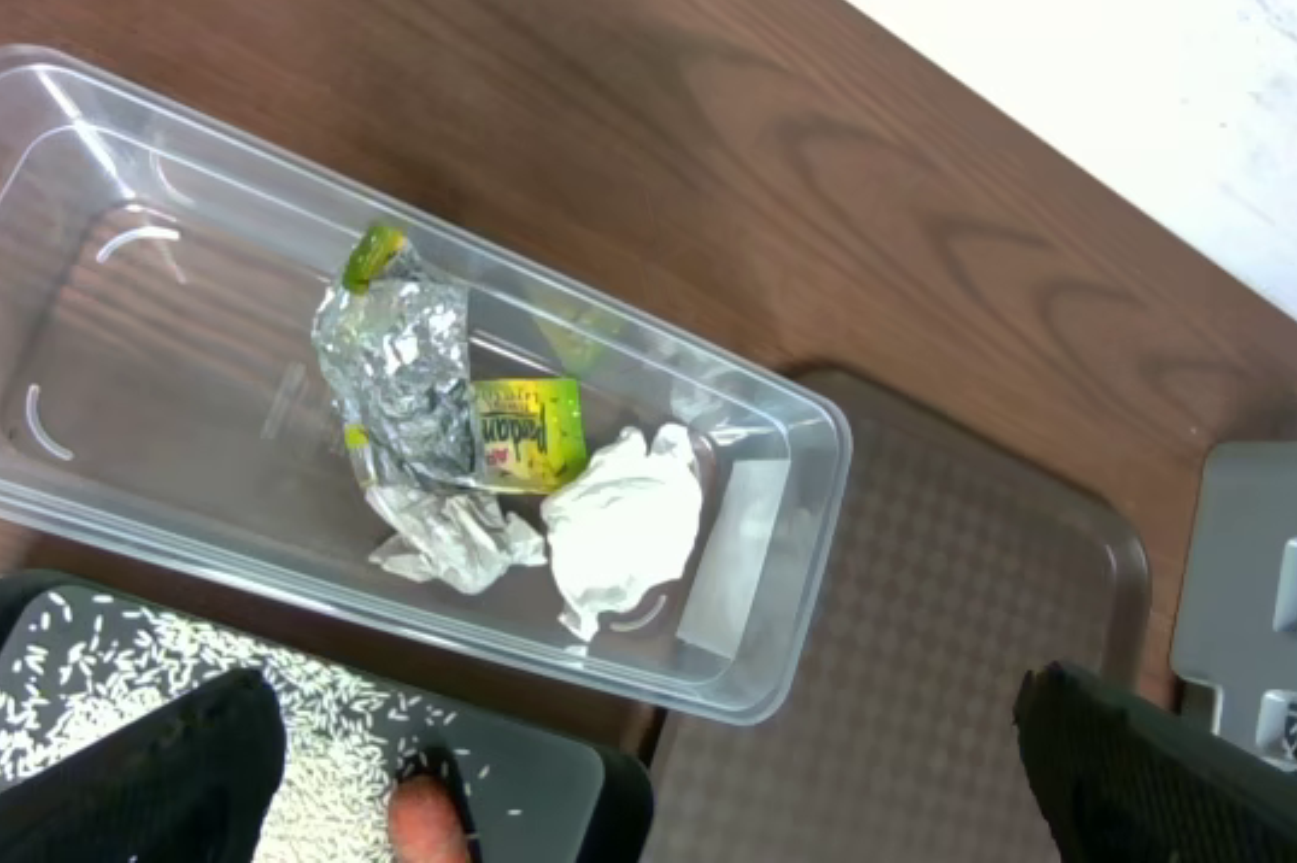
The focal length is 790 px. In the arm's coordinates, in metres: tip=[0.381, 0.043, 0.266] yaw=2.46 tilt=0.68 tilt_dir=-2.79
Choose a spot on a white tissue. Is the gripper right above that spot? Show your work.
White tissue: at (620, 517)
Spot straight below the gripper: (405, 574)
Error right in the picture ~ 0.090 m
Error up in the picture ~ 0.024 m
Picture right, in the arm's axes = (cos(yaw), sin(yaw)) = (cos(2.46), sin(2.46)) = (-0.777, 0.630)
Picture up, in the arm's axes = (-sin(yaw), cos(yaw)) = (-0.630, -0.777)
Move = error right * picture right + error up * picture up = 0.090 * (-0.777, 0.630) + 0.024 * (-0.630, -0.777) = (-0.085, 0.038) m
Goal = tip + move = (0.381, 0.043) + (-0.085, 0.038) = (0.296, 0.081) m
Distance to move = sqrt((-0.085)**2 + 0.038**2) = 0.093 m
Lined up (within 0.02 m)? 0.093 >= 0.02, so no
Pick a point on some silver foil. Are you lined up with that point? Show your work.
Silver foil: at (389, 331)
Spot straight below the gripper: (405, 574)
Error right in the picture ~ -0.016 m
Error up in the picture ~ 0.088 m
Picture right, in the arm's axes = (cos(yaw), sin(yaw)) = (cos(2.46), sin(2.46)) = (-0.777, 0.630)
Picture up, in the arm's axes = (-sin(yaw), cos(yaw)) = (-0.630, -0.777)
Move = error right * picture right + error up * picture up = -0.016 * (-0.777, 0.630) + 0.088 * (-0.630, -0.777) = (-0.043, -0.078) m
Goal = tip + move = (0.381, 0.043) + (-0.043, -0.078) = (0.338, -0.035) m
Distance to move = sqrt((-0.043)**2 + (-0.078)**2) = 0.089 m
Lined up (within 0.02 m)? 0.089 >= 0.02, so no
